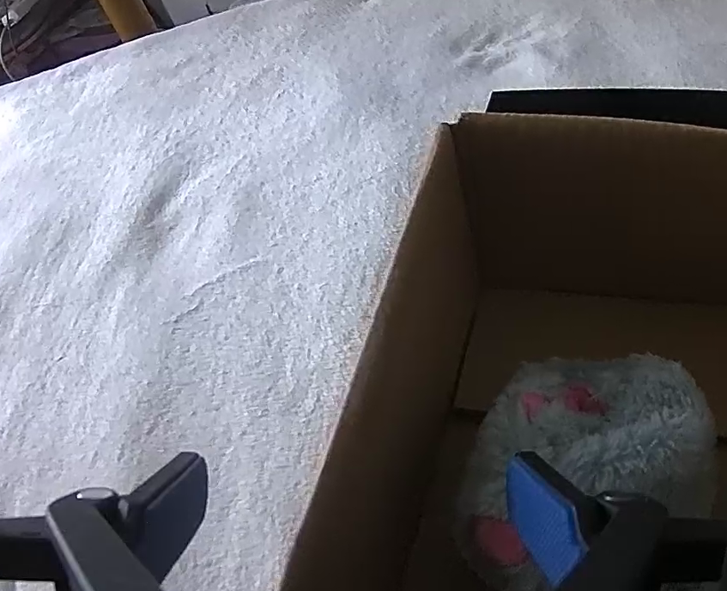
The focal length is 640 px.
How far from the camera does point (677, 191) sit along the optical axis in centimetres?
21.8

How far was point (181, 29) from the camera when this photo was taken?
640mm

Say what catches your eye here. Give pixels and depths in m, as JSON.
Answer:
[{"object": "fluffy blue-and-pink plush", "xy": [616, 418], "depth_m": 0.174}, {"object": "white blanket", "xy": [110, 255], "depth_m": 0.433}]

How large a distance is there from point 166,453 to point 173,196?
22.0cm

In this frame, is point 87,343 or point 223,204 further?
point 223,204

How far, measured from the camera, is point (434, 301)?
22.7 centimetres

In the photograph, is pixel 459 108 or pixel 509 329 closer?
pixel 509 329

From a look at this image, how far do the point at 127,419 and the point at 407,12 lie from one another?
0.414 meters

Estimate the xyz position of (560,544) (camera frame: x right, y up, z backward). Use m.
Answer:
(0.035, -0.044, -0.104)

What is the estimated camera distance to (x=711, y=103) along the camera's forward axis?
30.8 centimetres

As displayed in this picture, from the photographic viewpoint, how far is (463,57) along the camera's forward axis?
18.29 inches

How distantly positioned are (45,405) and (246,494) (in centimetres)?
16.7

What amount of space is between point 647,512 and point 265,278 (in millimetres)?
292

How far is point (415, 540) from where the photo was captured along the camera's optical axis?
0.225m

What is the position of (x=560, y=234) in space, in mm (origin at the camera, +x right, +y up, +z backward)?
(81, 25, -255)

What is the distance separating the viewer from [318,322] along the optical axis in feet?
1.067

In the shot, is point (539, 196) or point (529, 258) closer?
point (539, 196)

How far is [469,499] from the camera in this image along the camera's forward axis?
0.176 metres
